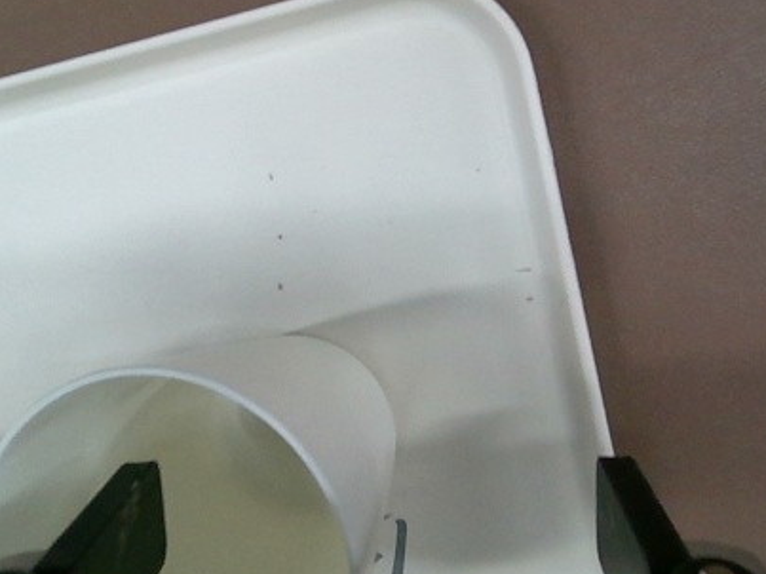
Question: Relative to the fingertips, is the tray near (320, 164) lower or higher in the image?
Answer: In the image, the tray near (320, 164) appears higher than the fingertips.

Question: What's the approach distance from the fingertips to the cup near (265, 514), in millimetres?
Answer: The cup near (265, 514) is 39 millimetres ahead.

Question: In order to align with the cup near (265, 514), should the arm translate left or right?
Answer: Left.

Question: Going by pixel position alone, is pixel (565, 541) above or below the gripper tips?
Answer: Pixel (565, 541) appears below the gripper tips in the image.

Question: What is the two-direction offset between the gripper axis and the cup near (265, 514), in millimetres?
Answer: The alignment correction needed for the cup near (265, 514) in the end effector's frame is 35 millimetres to the left and 32 millimetres down.

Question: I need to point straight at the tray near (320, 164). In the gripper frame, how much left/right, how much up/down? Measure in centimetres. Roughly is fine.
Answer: Move the gripper 2 centimetres to the left and 7 centimetres up.

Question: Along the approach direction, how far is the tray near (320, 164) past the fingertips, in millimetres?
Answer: 56 millimetres along the approach axis.

